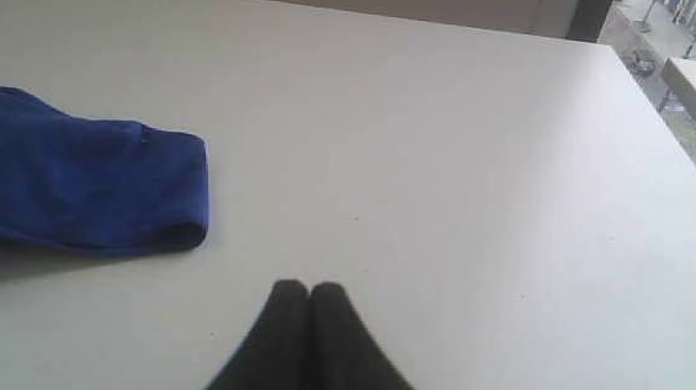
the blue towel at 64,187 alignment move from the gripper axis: 15 centimeters to the left and 8 centimeters down
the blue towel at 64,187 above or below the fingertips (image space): above
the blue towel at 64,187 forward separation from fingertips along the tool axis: 26 centimeters
